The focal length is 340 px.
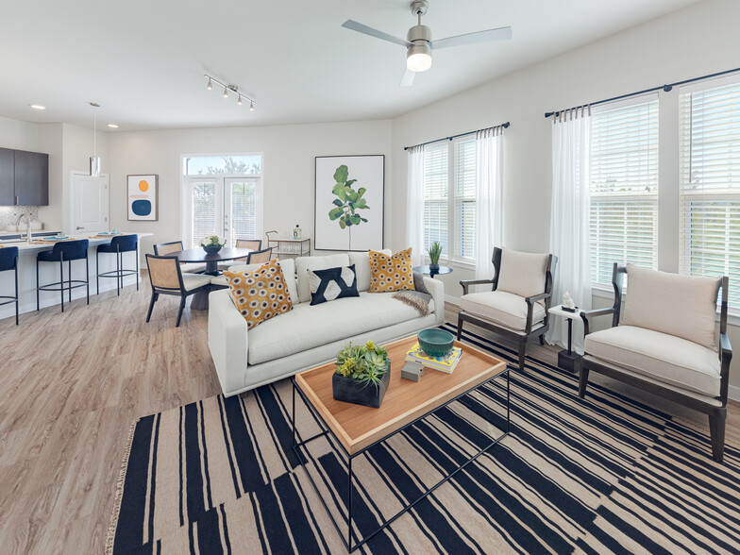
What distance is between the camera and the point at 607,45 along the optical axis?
3.11 metres

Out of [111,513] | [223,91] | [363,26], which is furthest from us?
[223,91]

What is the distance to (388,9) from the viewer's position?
279cm

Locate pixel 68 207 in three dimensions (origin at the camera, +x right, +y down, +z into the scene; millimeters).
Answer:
(-5825, -1358, 6551)

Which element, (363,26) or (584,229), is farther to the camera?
(584,229)

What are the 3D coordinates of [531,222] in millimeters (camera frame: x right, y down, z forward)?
(1856, -633, 3889)

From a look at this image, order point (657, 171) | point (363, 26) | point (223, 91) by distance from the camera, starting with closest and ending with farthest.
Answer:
point (363, 26), point (657, 171), point (223, 91)

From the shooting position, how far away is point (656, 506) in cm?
156

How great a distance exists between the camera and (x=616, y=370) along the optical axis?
230cm

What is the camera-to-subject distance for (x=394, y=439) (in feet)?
6.68

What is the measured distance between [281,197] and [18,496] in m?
5.67

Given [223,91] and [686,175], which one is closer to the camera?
[686,175]

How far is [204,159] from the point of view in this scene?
6934 millimetres

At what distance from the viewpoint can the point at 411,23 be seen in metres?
2.98

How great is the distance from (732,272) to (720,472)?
60.6 inches

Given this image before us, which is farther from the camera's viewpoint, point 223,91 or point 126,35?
point 223,91

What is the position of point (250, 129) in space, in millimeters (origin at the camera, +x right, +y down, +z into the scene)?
(-2327, -2879, 6609)

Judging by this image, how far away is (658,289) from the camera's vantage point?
8.23 feet

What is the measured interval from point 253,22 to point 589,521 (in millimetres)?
4196

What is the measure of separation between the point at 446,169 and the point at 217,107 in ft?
12.4

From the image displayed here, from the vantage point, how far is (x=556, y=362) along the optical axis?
3088mm

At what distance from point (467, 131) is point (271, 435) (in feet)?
14.2

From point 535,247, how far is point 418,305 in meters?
1.62
